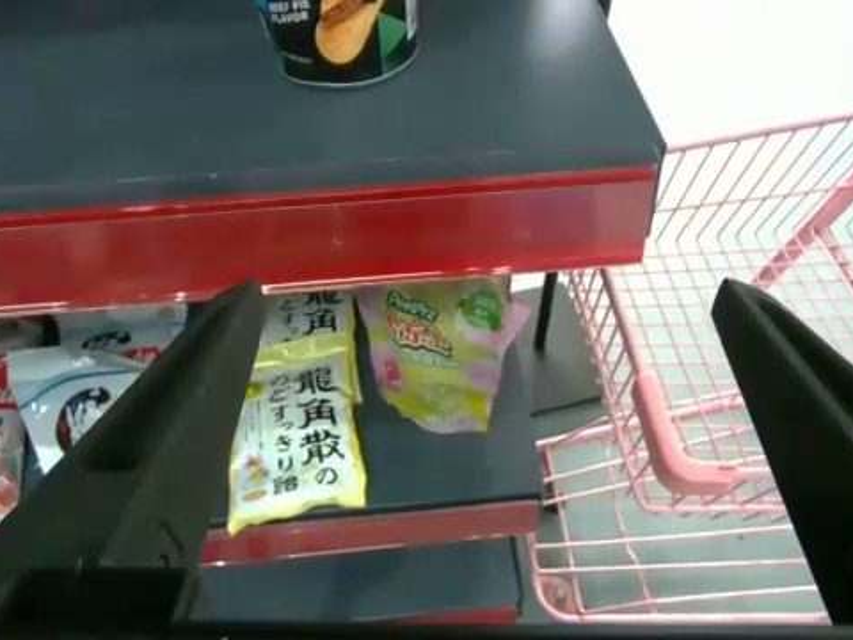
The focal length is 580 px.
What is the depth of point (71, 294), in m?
0.239
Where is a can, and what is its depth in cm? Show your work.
Pixel: (343, 41)
Opposite edges: (272, 43), (416, 43)
Size in the image = 416 - 272 = 144 px
Real size ≈ 6.3 cm
Distance = focal length × real size / size in the image = 580 × 6.3 / 144 = 25.4 cm
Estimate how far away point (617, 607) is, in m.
1.017
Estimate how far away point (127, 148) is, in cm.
23.8
